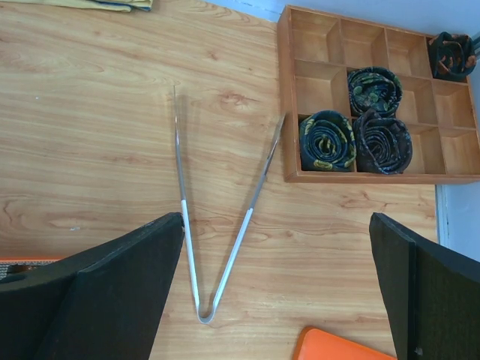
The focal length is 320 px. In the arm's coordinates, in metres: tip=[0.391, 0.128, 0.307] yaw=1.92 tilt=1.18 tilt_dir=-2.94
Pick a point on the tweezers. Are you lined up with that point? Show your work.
Tweezers: pixel (205, 319)
Where the gripper would land, going straight down: (210, 253)
Offset right in the image ≈ -0.001 m
Offset up in the image ≈ -0.077 m
Image right, in the arm's axes = (cos(yaw), sin(yaw)) = (cos(1.92), sin(1.92)) = (-0.342, 0.940)
Image up, in the arm's axes = (-sin(yaw), cos(yaw)) = (-0.940, -0.342)
Move = offset right · image right + offset up · image up = -0.001 · (-0.342, 0.940) + (-0.077) · (-0.940, -0.342) = (0.073, 0.025) m
Target = tip + move = (0.391, 0.128) + (0.073, 0.025) = (0.464, 0.153) m
Distance to move = √(0.073² + 0.025²) = 0.077 m
Lined up (within 0.02 m)? 0.077 ≥ 0.02, so no
